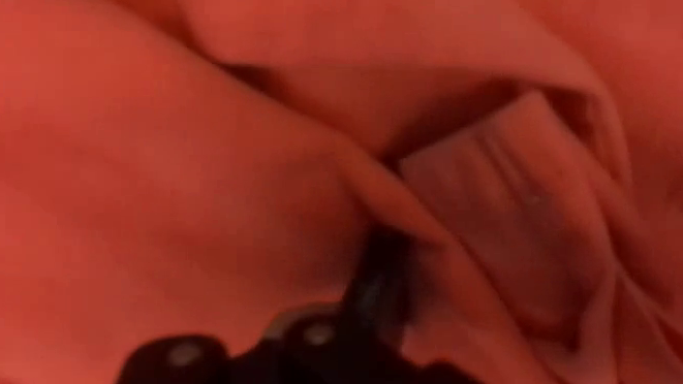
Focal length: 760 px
What's the depth to the spot at (307, 351) in m?
Answer:
0.113m.
Give me the depth of the spot at (188, 150). In m, please.
Answer:
0.141m.
Can you estimate how far the spot at (195, 39) is from the spot at (533, 89) in m?
Answer:
0.062m.
Estimate the distance between the camera and the spot at (465, 122). In m, please.
Answer:
0.143m.
Checking: how far is the spot at (30, 301) from my camera right now in m?
Answer:
0.153m.
What is the distance between the camera and the spot at (533, 89) in m?
Answer:
0.139m.
Tell me how far into the scene the spot at (195, 39) sits, measured from the camera. In m, please.
Answer:
0.137m.
From where this photo was taken, how far away is the spot at (125, 125) in m?
Answer:
0.141m.
